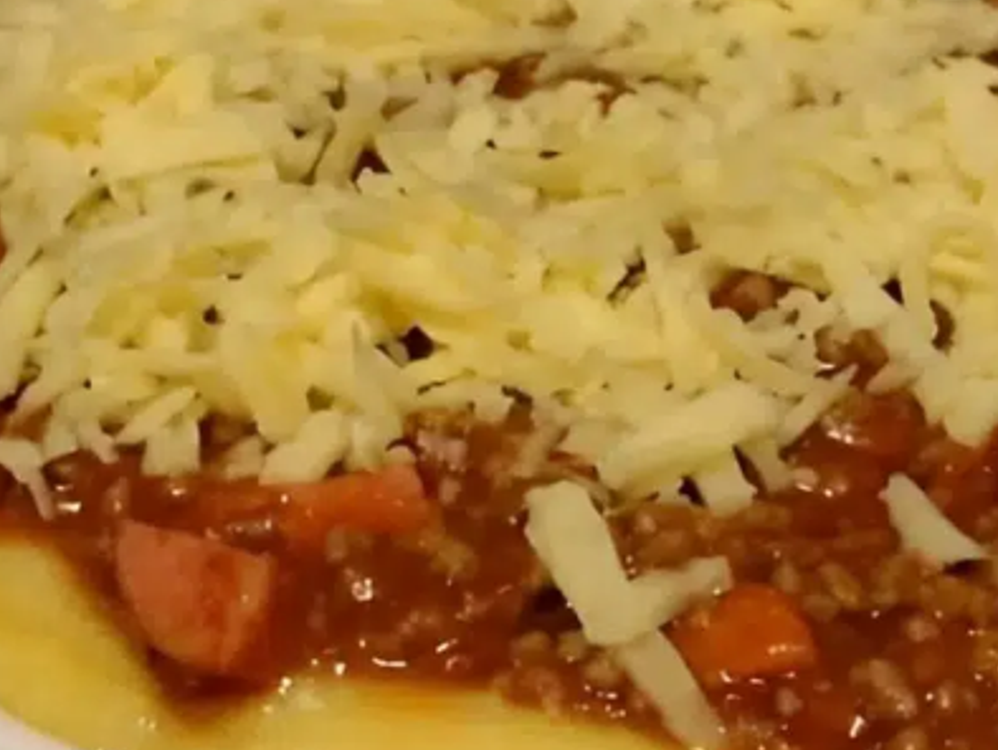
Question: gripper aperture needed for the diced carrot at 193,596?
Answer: 0.023m.

